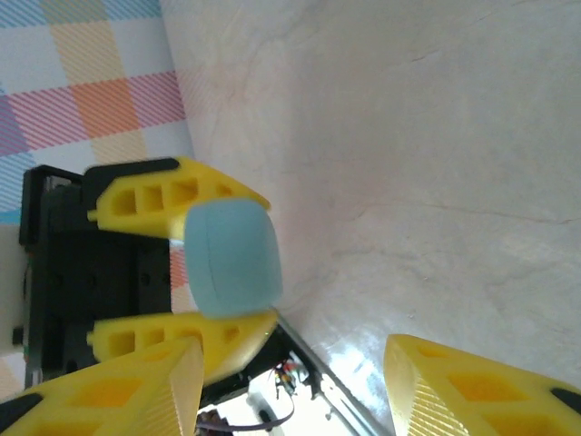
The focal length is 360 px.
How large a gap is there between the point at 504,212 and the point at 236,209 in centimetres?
13.2

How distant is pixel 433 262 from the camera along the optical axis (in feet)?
0.721

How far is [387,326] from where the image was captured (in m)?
0.286

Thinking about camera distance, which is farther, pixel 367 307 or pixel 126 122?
pixel 126 122

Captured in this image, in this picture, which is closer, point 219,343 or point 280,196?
point 219,343

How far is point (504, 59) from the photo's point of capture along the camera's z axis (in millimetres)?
148

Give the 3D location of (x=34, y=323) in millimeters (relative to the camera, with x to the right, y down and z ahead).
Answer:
(-95, 39, 133)

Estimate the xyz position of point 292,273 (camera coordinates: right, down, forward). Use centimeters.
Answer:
(0.8, 6.5, 42.4)

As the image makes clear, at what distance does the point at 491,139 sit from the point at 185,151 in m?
0.623

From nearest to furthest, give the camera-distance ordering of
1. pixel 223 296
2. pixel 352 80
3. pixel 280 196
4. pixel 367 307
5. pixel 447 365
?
pixel 447 365 → pixel 223 296 → pixel 352 80 → pixel 367 307 → pixel 280 196

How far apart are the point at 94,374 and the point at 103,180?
0.087 m

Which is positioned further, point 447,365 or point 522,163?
point 522,163

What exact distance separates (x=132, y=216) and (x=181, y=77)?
508 millimetres

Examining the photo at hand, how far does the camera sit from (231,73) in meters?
0.395

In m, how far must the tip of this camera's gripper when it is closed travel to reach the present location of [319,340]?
0.346

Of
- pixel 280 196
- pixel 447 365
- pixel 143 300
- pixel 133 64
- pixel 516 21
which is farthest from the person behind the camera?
pixel 133 64

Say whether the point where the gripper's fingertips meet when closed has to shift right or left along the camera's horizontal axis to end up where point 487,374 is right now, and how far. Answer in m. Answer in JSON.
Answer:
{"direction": "right", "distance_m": 0.038}

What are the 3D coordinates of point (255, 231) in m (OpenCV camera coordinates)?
(-0.010, 0.004, 0.113)

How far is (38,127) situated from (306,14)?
0.527m

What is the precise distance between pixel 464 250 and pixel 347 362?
0.223m

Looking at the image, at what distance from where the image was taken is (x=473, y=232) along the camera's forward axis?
0.188 m

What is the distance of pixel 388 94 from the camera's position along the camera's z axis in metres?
0.208

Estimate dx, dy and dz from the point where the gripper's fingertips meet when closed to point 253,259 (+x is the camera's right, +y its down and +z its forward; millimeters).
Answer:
(-12, -23, 19)

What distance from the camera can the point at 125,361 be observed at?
0.248 feet

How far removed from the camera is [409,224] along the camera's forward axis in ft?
0.747

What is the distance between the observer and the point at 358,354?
345mm

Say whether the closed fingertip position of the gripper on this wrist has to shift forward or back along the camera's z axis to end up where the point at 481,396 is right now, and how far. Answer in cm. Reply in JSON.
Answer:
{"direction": "back", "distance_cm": 2.2}
